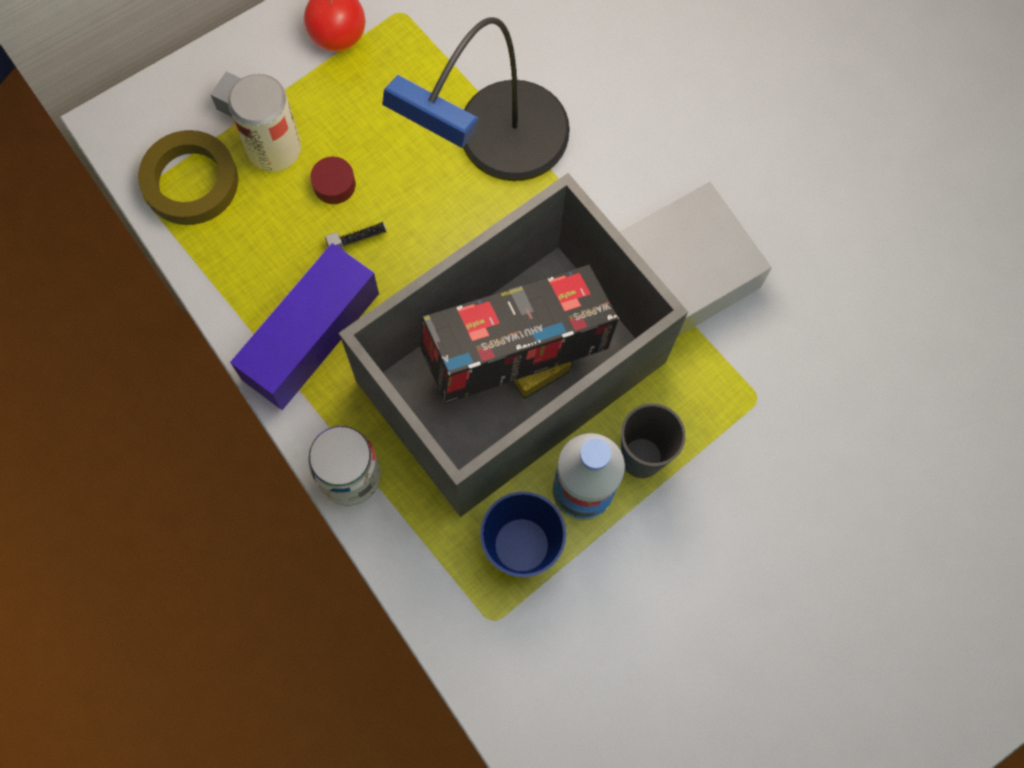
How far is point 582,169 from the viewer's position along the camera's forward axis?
150.9 cm

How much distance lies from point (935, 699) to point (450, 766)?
3.326 feet

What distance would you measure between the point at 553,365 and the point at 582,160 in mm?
314

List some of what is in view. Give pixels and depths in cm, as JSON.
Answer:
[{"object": "bolt", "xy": [355, 235], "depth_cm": 145.8}, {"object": "cup", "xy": [523, 534], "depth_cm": 137.1}]

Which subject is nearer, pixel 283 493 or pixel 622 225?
pixel 622 225

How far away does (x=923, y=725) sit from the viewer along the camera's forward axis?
4.342 feet

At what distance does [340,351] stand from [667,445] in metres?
0.393

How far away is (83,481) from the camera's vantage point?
2.248 metres

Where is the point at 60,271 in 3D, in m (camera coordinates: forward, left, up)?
(2.367, 0.867, 0.216)

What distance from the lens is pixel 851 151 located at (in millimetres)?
1523

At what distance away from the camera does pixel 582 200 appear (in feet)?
4.296

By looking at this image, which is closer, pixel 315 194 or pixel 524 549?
pixel 524 549

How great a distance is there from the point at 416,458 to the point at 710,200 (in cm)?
45.1

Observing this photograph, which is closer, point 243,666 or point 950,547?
point 950,547

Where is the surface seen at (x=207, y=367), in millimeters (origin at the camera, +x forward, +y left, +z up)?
(2315, 572, 31)

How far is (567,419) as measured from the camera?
4.332 feet

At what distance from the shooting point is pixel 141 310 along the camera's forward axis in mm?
2346

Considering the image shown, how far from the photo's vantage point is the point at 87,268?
7.773 ft
